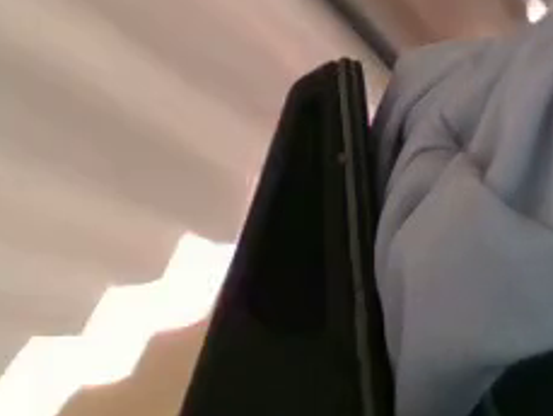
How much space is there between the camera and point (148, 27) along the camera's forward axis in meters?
0.89

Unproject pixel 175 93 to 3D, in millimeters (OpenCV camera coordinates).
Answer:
(-130, -149, 1002)

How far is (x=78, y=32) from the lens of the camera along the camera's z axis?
0.86 m

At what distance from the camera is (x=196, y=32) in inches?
36.42

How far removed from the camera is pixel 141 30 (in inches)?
34.96

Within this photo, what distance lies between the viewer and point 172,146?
109.9cm

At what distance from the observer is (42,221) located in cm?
113.7

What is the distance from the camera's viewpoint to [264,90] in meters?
1.06

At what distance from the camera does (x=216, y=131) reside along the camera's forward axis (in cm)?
110.9

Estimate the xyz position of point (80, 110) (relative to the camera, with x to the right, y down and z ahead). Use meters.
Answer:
(-0.239, -0.122, 0.966)

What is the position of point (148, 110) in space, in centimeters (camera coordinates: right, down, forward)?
(-16.5, -12.8, 101.4)

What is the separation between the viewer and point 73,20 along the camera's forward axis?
838 mm

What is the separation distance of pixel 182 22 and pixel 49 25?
0.15 m
